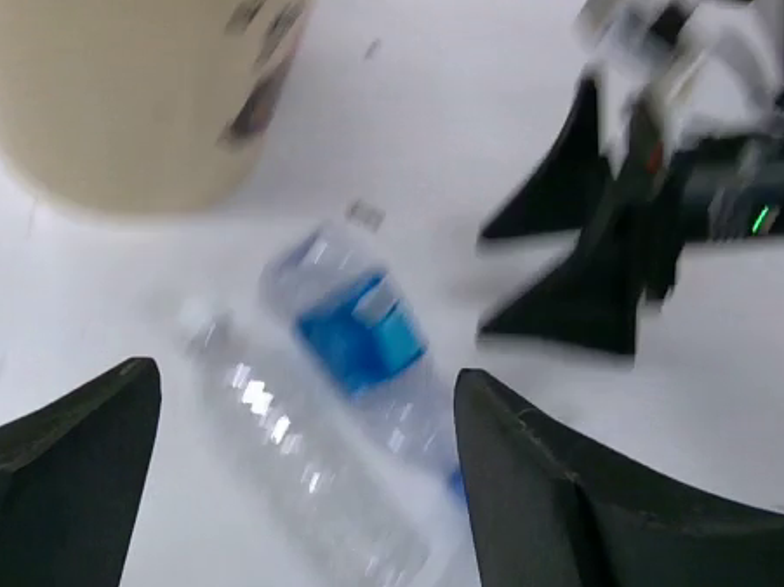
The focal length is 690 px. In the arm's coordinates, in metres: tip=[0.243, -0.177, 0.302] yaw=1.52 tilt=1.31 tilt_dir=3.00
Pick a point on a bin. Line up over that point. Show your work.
Bin: at (139, 39)
Where the gripper would land: (154, 517)
Offset right in the image ≈ -0.048 m
Offset up in the image ≈ 0.187 m
Image right, in the arm's axes = (cos(yaw), sin(yaw)) = (cos(1.52), sin(1.52)) = (0.051, 0.999)
Image up, in the arm's axes = (-sin(yaw), cos(yaw)) = (-0.999, 0.051)
Move = offset right * image right + offset up * image up = -0.048 * (0.051, 0.999) + 0.187 * (-0.999, 0.051) = (-0.189, -0.038) m
Target = tip + move = (0.243, -0.177) + (-0.189, -0.038) = (0.054, -0.215) m
Length of the move = sqrt((-0.189)^2 + (-0.038)^2) = 0.193 m
Lined up before moving (within 0.02 m)? 0.193 >= 0.02, so no
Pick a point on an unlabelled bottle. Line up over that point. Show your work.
Unlabelled bottle: at (313, 473)
Where the gripper would land: (154, 517)
Offset right in the image ≈ 0.097 m
Offset up in the image ≈ 0.033 m
Image right, in the arm's axes = (cos(yaw), sin(yaw)) = (cos(1.52), sin(1.52)) = (0.051, 0.999)
Image up, in the arm's axes = (-sin(yaw), cos(yaw)) = (-0.999, 0.051)
Move = offset right * image right + offset up * image up = 0.097 * (0.051, 0.999) + 0.033 * (-0.999, 0.051) = (-0.028, 0.099) m
Target = tip + move = (0.243, -0.177) + (-0.028, 0.099) = (0.215, -0.078) m
Length of the move = sqrt((-0.028)^2 + 0.099^2) = 0.103 m
Lined up before moving (within 0.02 m)? 0.103 >= 0.02, so no
